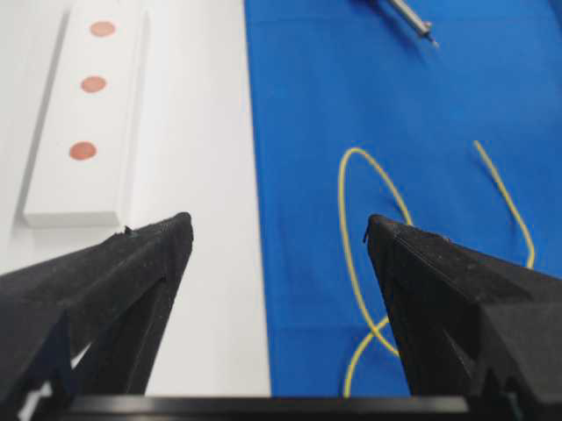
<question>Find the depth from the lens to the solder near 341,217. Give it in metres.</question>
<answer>0.379</answer>
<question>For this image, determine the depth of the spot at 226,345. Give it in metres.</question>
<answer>0.321</answer>
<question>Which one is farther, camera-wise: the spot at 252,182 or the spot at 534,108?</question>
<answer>spot at 534,108</answer>
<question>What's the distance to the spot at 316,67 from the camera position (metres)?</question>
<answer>0.476</answer>
